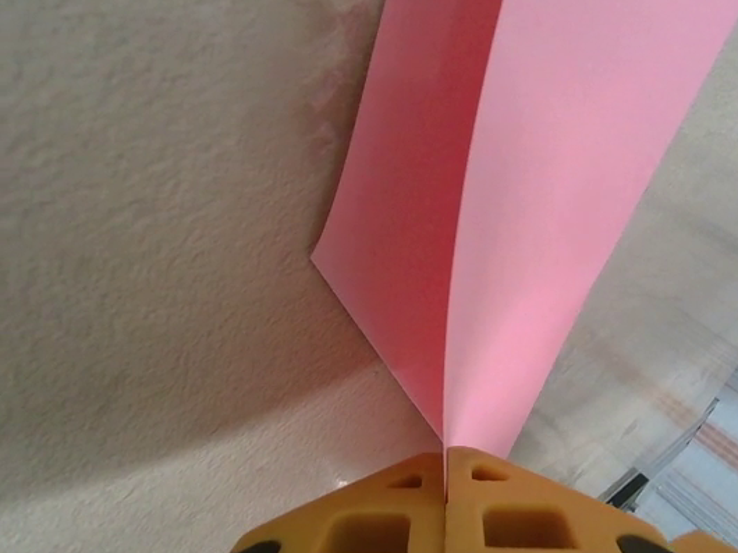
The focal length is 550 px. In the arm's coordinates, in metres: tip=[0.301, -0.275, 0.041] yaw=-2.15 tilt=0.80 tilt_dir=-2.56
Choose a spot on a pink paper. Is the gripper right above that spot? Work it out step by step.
Pink paper: pixel (504, 156)
Going straight down, the gripper lands at: (358, 388)
Error right in the image ≈ 0.032 m
Error up in the image ≈ 0.041 m
Image right, in the arm's axes = (cos(yaw), sin(yaw)) = (cos(-2.15), sin(-2.15)) = (-0.547, -0.837)
Image up, in the arm's axes = (-sin(yaw), cos(yaw)) = (0.837, -0.547)
Move = error right × image right + error up × image up = 0.032 × (-0.547, -0.837) + 0.041 × (0.837, -0.547) = (0.017, -0.049) m
Goal = tip + move = (0.301, -0.275) + (0.017, -0.049) = (0.318, -0.324) m
Length of the move = √(0.017² + (-0.049)²) = 0.052 m
Lined up (within 0.02 m)? 0.052 ≥ 0.02, so no
